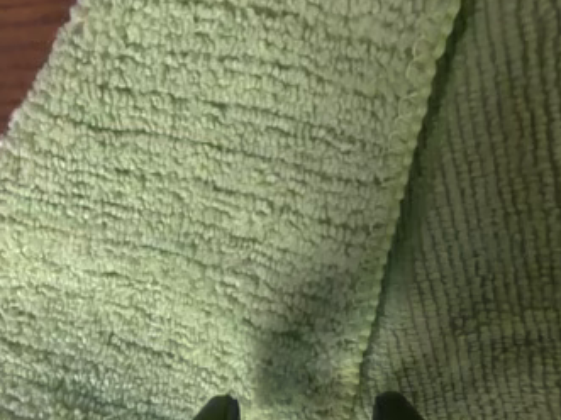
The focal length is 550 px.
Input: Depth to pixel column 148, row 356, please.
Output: Around 11.0 cm.
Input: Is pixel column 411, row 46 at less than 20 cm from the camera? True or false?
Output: True
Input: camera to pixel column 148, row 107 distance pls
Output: About 9.5 cm from the camera.
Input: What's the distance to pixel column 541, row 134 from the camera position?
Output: 8.0 cm, roughly.
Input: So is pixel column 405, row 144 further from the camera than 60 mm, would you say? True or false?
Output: True
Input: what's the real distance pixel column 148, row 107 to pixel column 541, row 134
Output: Somewhere around 6.3 cm.
